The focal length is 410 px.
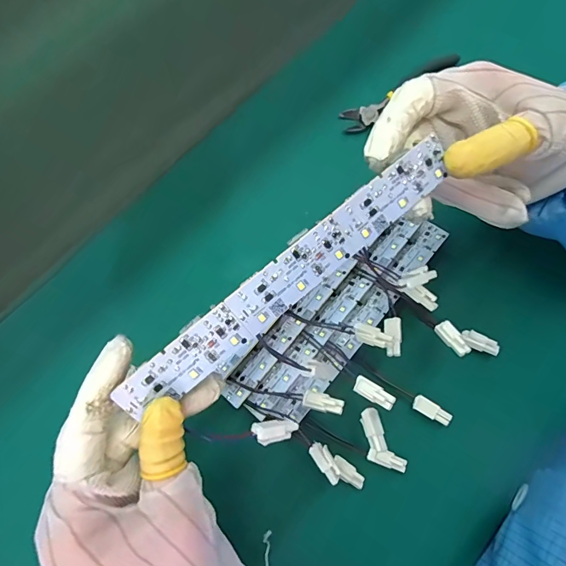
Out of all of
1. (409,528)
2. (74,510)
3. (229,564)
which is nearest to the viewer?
(74,510)

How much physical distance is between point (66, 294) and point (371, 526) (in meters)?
0.284

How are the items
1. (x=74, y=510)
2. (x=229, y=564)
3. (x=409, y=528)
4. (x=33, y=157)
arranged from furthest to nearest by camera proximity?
(x=33, y=157), (x=409, y=528), (x=229, y=564), (x=74, y=510)

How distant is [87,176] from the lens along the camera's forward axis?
0.348m

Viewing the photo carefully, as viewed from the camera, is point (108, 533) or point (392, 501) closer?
point (108, 533)

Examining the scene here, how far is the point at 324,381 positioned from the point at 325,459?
0.166ft

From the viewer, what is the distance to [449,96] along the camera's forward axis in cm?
20.9

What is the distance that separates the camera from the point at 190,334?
0.601ft

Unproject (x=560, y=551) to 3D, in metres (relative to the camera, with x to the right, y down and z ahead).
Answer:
(0.138, 0.134, 0.203)

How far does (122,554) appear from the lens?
164 mm

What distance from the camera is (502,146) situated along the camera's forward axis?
19.0 centimetres

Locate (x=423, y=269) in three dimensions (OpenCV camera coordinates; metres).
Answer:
(0.087, -0.009, 0.251)

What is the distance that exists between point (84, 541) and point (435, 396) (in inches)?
9.17

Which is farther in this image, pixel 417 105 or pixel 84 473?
pixel 417 105

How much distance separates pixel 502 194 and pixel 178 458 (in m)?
0.212

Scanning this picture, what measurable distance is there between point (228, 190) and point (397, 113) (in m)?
0.193

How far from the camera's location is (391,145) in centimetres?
19.8

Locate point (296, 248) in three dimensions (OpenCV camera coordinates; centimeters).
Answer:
(0.6, -1.6, 18.8)

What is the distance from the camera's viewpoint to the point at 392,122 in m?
0.200

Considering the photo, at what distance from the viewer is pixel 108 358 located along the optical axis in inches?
7.13

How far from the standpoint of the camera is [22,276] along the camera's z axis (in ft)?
1.035

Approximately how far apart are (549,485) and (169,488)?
8.47 inches

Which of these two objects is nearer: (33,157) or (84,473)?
(84,473)
